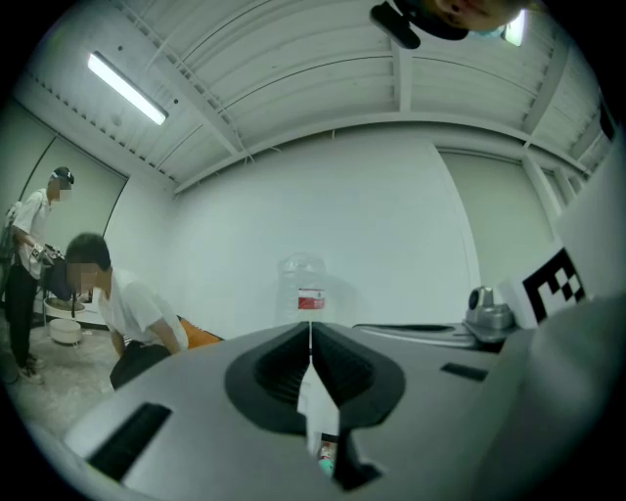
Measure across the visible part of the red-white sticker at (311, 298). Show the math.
Real size ≈ 13.2 cm
Opposite edges: (298, 298), (324, 298)
Apparent size = 324 - 298 = 26 px
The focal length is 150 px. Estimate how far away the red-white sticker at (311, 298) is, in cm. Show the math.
Depth = focal length × real size / apparent size = 150 × 13.2 / 26 = 76.2 cm
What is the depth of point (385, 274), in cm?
86.6
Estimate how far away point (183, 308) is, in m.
1.340
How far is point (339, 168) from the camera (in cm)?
124.4
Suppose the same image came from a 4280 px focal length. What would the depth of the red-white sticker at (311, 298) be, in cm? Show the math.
Depth = focal length × real size / apparent size = 4280 × 13.2 / 26 = 2172.9 cm
